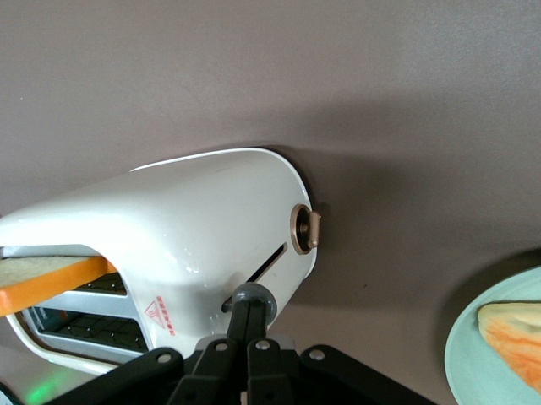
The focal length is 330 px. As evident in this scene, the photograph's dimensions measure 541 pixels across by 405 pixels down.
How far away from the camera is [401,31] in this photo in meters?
0.224

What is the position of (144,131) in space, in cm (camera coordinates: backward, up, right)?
(-35.0, 7.8, -14.0)

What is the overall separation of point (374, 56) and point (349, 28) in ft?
0.090

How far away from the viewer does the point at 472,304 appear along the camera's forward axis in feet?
0.773

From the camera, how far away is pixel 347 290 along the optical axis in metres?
0.307

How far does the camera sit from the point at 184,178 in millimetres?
214

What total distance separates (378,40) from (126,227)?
209 mm

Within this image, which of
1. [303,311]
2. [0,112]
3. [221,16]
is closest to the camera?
[221,16]

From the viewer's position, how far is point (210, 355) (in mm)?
104

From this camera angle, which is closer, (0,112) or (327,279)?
(327,279)

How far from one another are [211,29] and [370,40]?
0.137 m

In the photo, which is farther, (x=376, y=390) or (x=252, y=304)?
(x=252, y=304)

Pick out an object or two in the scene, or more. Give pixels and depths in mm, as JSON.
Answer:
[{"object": "cream-white toaster", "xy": [194, 219], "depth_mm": 174}, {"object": "toaster button", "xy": [258, 295], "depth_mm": 156}, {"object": "pale green plate", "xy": [472, 371], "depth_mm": 268}, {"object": "bronze dial", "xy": [302, 229], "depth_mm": 254}]

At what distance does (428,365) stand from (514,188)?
176 mm

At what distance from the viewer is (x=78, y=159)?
41.0 centimetres

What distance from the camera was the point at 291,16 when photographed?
0.823ft

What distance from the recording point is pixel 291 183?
10.35 inches

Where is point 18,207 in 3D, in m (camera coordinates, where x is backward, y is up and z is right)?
(-0.509, -0.006, -0.404)
